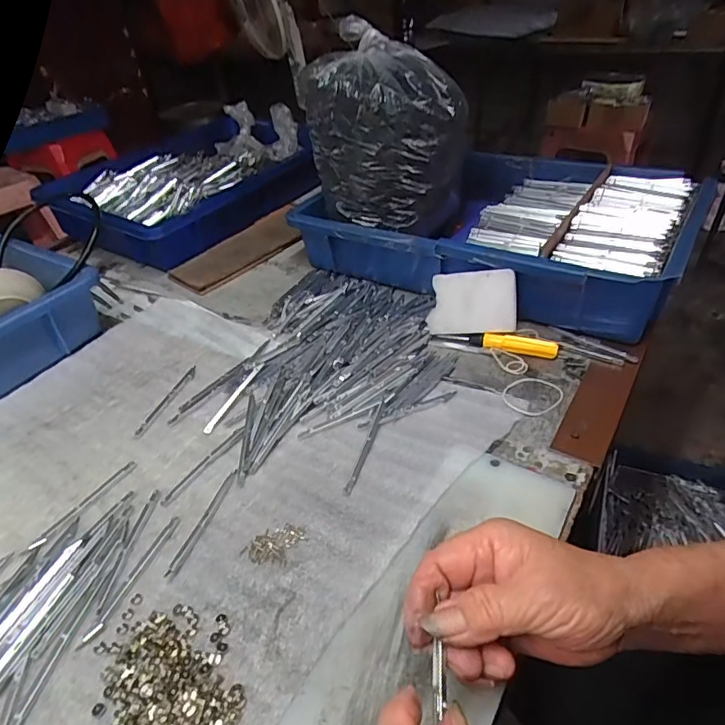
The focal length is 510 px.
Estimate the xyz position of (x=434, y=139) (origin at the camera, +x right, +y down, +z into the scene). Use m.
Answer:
(0.075, -0.233, 0.531)

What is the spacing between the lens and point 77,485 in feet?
1.33

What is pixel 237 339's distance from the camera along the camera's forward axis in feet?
1.78

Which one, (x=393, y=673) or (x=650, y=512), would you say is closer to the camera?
(x=393, y=673)

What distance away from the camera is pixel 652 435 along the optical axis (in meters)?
1.18

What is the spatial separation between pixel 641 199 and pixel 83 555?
615mm

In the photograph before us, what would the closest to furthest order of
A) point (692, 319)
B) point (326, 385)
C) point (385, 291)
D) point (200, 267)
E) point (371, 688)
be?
point (371, 688) → point (326, 385) → point (385, 291) → point (200, 267) → point (692, 319)

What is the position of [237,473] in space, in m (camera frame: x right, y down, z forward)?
(-0.099, 0.088, 0.401)

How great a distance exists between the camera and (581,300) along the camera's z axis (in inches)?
18.55

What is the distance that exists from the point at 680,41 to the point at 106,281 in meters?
1.37

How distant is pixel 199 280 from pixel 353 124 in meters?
0.26

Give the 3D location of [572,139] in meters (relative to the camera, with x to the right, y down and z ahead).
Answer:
(0.573, -0.609, 1.386)

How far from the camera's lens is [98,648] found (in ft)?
1.01

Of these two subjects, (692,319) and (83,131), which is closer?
(692,319)

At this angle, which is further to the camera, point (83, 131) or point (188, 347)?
point (83, 131)

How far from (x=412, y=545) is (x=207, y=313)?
37.1cm

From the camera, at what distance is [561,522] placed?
0.34 m

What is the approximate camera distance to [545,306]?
0.50 m

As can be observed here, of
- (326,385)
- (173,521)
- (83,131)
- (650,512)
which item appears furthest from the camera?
(83,131)

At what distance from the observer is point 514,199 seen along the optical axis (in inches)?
25.12

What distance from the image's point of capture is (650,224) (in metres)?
0.51

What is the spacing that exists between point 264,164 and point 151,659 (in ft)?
2.14

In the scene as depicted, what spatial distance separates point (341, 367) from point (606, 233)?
301mm
